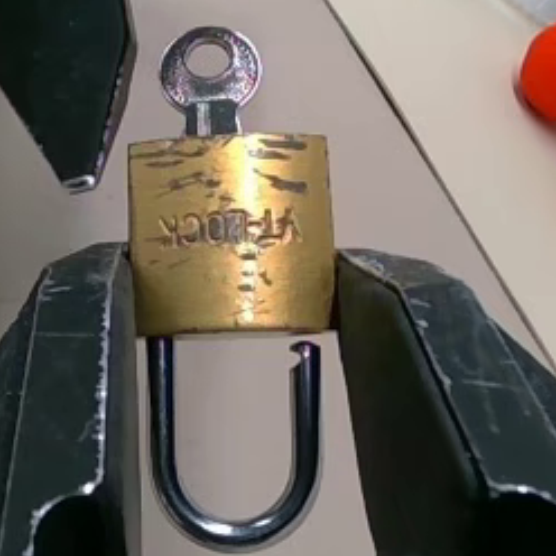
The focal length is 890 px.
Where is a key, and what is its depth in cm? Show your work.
Pixel: (205, 84)
Edge pixels: (162, 81), (258, 81)
Span in the image = 258 - 162 = 96 px
Physical span: about 1.3 cm
Depth = focal length * physical span / span in the image = 890 * 1.3 / 96 = 12.1 cm
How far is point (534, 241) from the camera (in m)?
0.344
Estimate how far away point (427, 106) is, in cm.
36.6
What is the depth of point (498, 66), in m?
0.409
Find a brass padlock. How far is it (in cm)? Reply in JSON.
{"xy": [234, 232], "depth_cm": 10.5}
